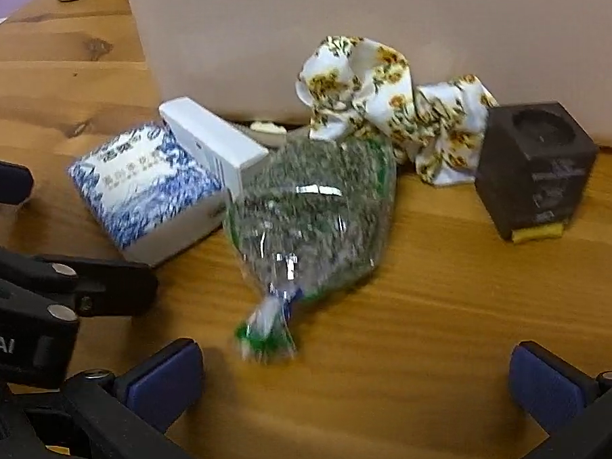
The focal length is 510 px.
After spinning the image half a turn, is the blue-and-white tissue pack on the right-hand side?
A. no
B. yes
=> B
Sliding the white box @ x=214, y=143 straight sideways out of the frame, which way is the longer trip, left or right?
A. left
B. right
=> B
Listing the dark brown cube @ x=536, y=167 and the blue-and-white tissue pack by position from left to right, someone accidentally reversed the order. Which ended up first, the dark brown cube @ x=536, y=167 or the blue-and-white tissue pack?
A. the blue-and-white tissue pack
B. the dark brown cube
=> B
